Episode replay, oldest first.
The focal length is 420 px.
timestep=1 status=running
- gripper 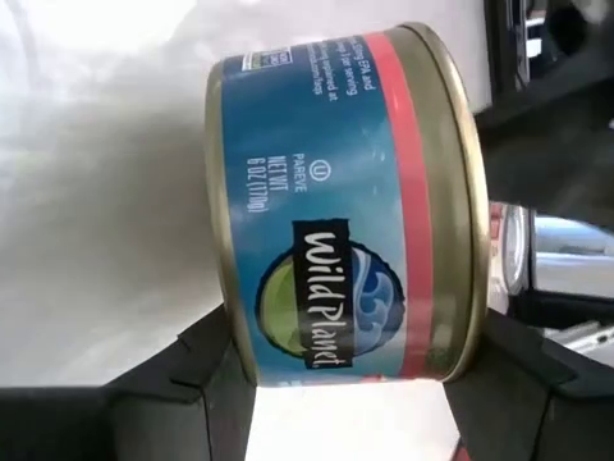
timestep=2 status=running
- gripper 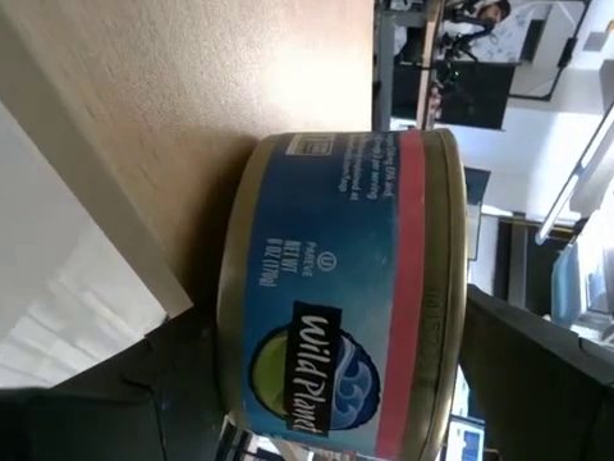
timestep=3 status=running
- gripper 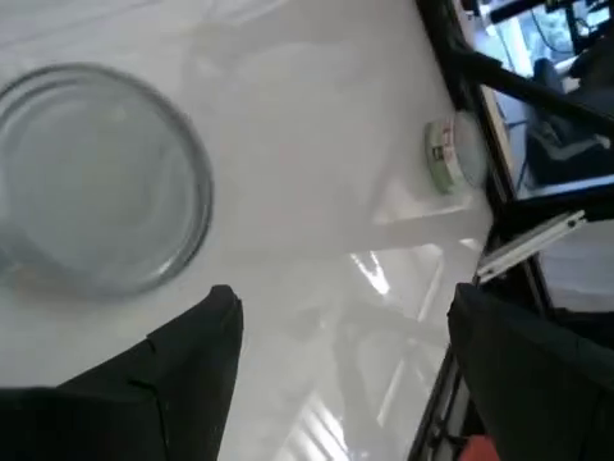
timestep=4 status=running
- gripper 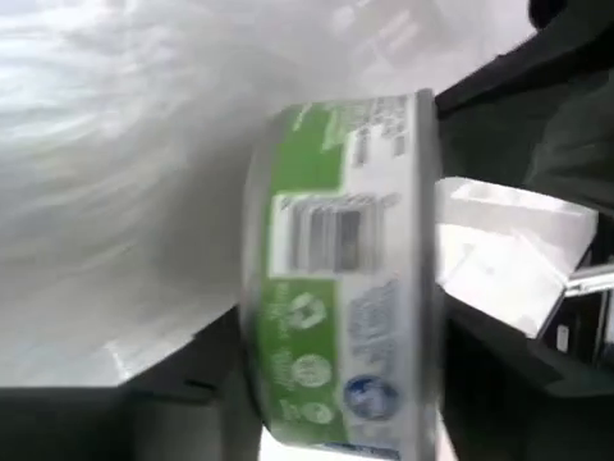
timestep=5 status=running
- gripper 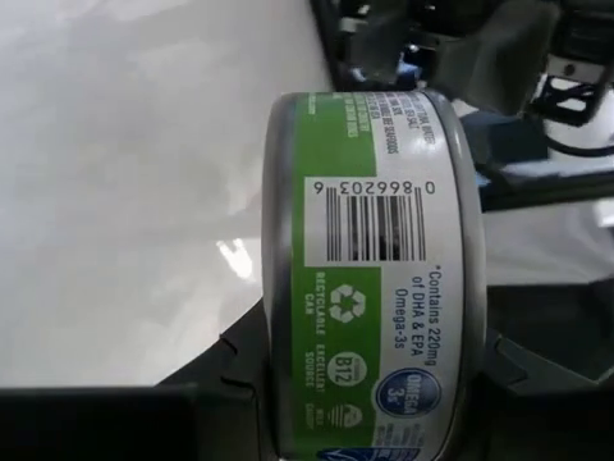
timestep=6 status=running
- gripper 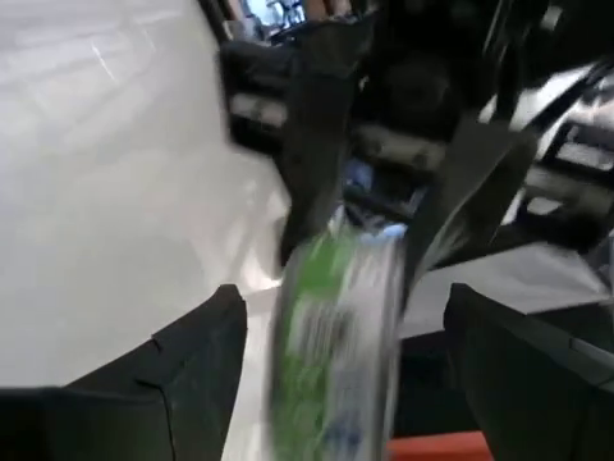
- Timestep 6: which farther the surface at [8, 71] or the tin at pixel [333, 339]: The surface at [8, 71].
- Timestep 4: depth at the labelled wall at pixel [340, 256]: 6.9cm.
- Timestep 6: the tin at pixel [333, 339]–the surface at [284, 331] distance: 1.5cm.
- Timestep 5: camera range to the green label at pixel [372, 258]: 6.9cm.
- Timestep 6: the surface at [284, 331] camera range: 11.7cm.
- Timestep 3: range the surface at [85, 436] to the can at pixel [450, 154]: 44.2cm.
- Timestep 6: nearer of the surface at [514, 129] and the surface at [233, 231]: The surface at [514, 129].
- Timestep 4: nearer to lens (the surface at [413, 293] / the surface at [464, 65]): The surface at [413, 293].
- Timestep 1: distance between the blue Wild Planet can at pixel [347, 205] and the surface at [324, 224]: 0.5cm.
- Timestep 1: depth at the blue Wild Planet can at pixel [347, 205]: 6.6cm.
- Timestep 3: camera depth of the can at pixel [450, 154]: 43.6cm.
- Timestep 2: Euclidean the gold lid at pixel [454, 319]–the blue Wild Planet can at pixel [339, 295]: 2.2cm.
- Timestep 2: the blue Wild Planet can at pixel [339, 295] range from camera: 8.0cm.
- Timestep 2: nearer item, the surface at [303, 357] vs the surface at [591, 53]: The surface at [303, 357].
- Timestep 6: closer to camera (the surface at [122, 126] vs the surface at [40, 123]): The surface at [40, 123].
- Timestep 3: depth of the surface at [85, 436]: 4.4cm.
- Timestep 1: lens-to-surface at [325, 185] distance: 6.5cm.
